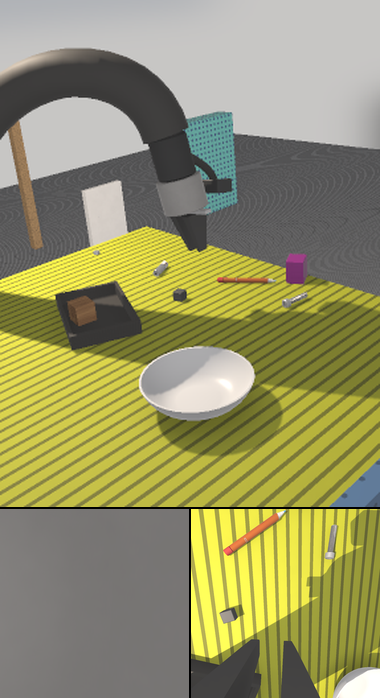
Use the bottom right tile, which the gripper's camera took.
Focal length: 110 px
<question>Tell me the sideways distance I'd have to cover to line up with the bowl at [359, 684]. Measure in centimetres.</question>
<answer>19 centimetres to the right.</answer>
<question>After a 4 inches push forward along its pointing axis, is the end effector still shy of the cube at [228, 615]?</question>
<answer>No.</answer>
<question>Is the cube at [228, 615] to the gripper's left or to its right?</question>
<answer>Left.</answer>
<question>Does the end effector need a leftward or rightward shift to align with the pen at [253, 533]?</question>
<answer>Left.</answer>
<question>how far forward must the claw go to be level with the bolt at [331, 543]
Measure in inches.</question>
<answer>About 5 inches.</answer>
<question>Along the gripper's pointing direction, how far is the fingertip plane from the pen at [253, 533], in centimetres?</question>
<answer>About 11 centimetres.</answer>
